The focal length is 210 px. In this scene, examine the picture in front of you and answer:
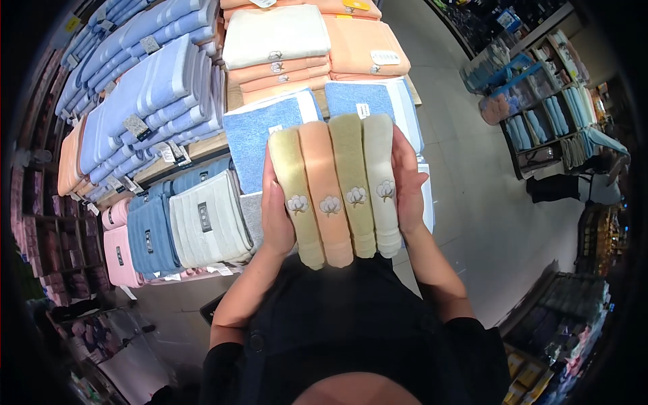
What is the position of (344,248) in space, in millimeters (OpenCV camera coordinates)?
(20, 62, 259)

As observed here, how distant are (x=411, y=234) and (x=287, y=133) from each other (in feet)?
0.676

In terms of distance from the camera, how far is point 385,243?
25.7 cm

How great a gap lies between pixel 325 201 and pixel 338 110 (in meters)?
0.211

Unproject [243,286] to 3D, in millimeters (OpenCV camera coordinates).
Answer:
(-127, 132, 274)

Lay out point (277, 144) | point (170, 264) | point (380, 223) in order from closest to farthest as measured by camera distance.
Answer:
point (277, 144) → point (380, 223) → point (170, 264)

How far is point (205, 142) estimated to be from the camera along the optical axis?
0.376m

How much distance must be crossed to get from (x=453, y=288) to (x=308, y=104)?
0.418 meters

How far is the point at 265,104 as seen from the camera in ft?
1.184

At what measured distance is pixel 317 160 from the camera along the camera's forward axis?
0.748 feet

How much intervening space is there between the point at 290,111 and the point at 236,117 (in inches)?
4.17

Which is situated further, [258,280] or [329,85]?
[329,85]

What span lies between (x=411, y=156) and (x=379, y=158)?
0.150 ft

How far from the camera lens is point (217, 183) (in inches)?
15.13

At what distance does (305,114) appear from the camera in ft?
1.199

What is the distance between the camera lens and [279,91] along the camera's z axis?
0.367 m

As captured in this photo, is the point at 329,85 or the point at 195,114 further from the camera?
the point at 329,85

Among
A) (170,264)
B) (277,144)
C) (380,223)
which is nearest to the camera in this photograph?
(277,144)

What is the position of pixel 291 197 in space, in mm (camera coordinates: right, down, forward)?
(-42, -2, 234)

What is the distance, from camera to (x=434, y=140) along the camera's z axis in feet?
5.188

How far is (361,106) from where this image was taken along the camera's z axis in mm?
370

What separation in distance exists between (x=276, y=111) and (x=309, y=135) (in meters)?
0.179

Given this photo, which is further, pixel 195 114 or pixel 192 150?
pixel 192 150
